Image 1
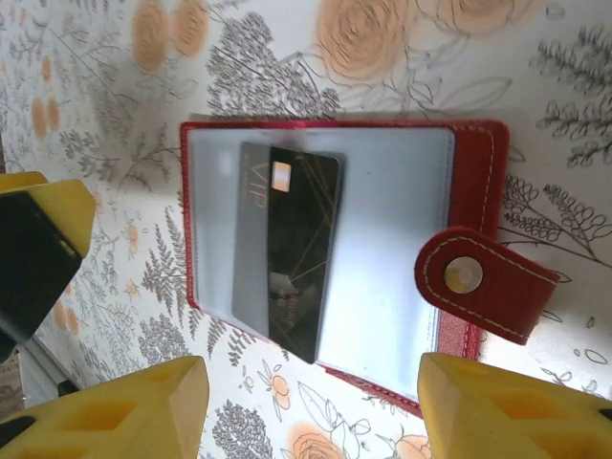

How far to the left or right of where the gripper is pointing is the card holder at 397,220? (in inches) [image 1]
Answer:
right 1.2 inches
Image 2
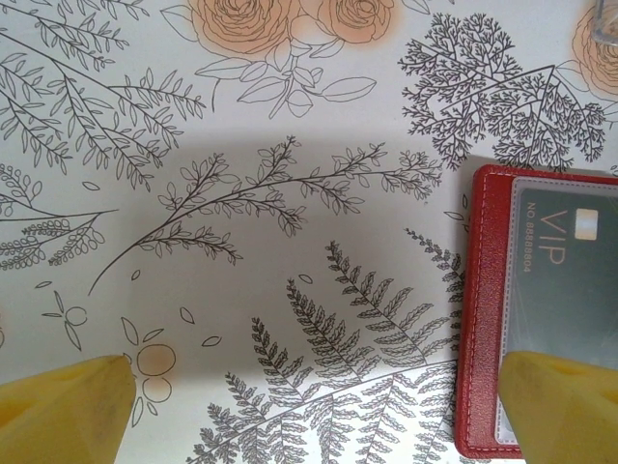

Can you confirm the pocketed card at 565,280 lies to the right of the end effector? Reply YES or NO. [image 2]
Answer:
YES
